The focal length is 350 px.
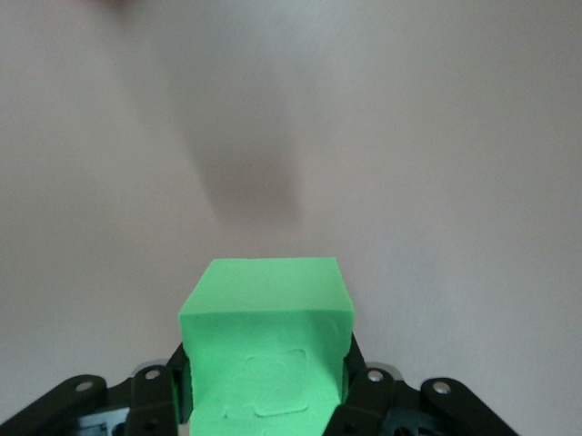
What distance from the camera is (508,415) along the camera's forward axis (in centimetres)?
30.9

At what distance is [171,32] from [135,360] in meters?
0.28

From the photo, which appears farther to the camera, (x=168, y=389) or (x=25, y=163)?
(x=25, y=163)

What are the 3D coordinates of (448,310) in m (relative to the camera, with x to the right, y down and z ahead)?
(0.126, 0.072, 0.286)

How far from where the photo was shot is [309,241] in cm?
28.0

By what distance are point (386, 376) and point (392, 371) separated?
0.20m

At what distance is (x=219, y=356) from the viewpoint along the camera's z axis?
12.6 cm

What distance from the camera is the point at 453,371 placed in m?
0.30

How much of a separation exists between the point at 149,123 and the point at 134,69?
0.127 ft

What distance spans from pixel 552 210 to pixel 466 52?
132 mm

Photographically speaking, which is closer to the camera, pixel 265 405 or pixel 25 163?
pixel 265 405

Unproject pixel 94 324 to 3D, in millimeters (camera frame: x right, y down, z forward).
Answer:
(-181, 93, 317)

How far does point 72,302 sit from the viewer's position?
31.2cm

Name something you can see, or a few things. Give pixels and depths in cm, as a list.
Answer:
- green block (265,308): 12.4 cm

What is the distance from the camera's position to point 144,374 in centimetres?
11.4

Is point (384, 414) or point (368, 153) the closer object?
point (384, 414)

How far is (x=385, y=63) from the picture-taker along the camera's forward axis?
0.24 m

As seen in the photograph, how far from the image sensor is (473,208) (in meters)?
0.26
